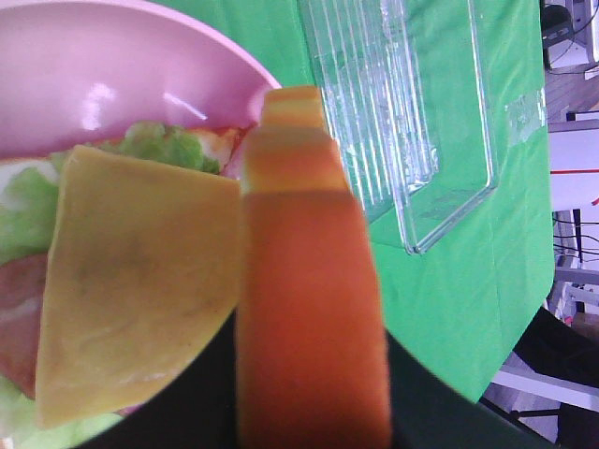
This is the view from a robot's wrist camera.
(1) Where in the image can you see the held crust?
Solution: (309, 308)
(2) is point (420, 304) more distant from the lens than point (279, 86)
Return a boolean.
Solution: True
